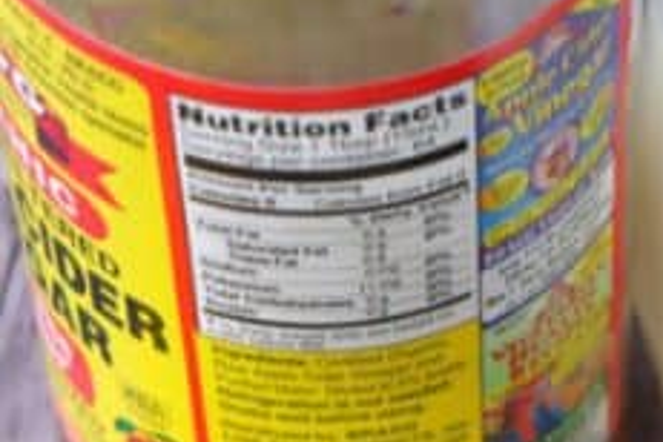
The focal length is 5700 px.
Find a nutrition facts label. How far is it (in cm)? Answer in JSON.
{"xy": [331, 219], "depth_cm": 81.3}
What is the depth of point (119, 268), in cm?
83.3
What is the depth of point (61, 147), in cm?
82.3
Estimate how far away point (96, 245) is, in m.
0.834
